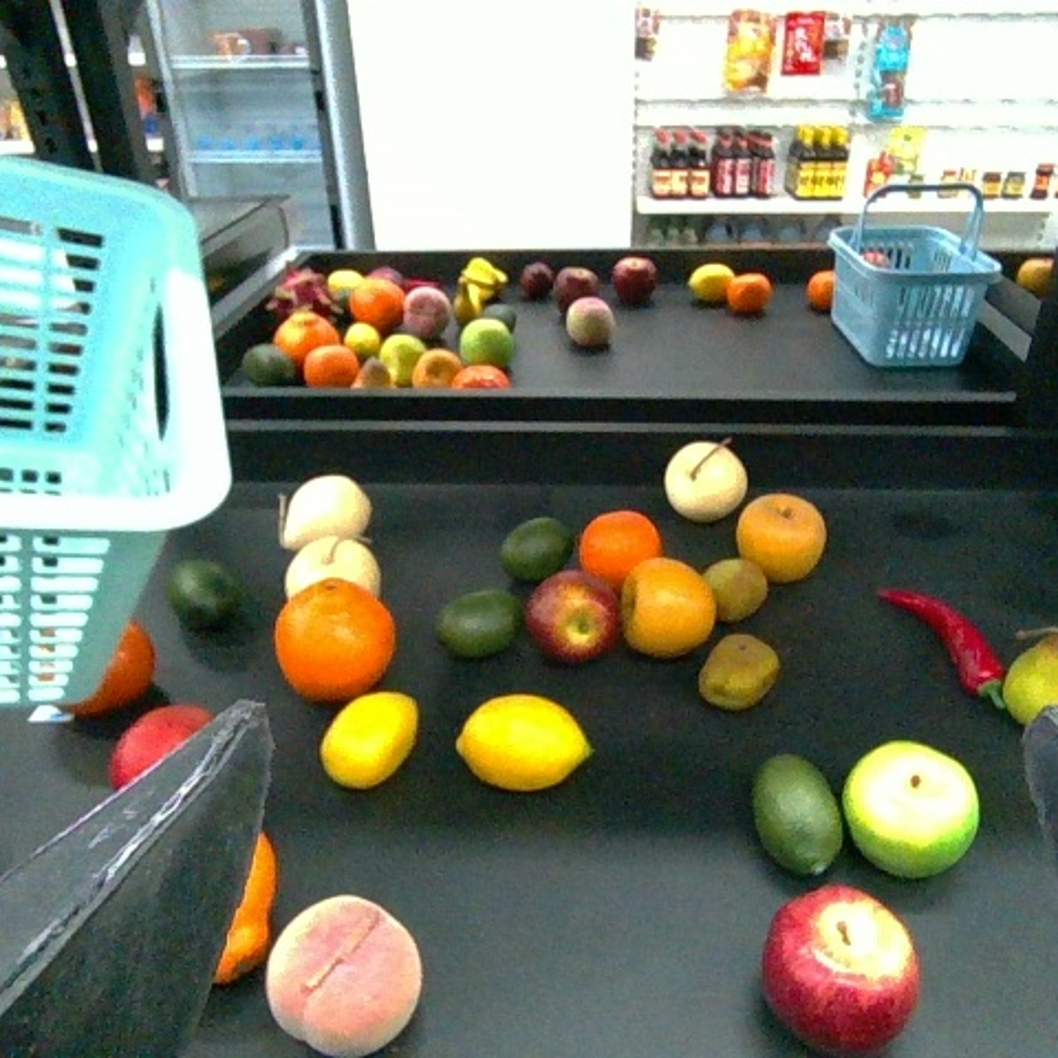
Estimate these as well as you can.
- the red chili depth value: 74 centimeters
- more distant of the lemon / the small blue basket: the small blue basket
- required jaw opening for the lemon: 8 centimeters
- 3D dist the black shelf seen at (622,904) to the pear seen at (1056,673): 37 centimeters
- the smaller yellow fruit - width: 8 centimeters
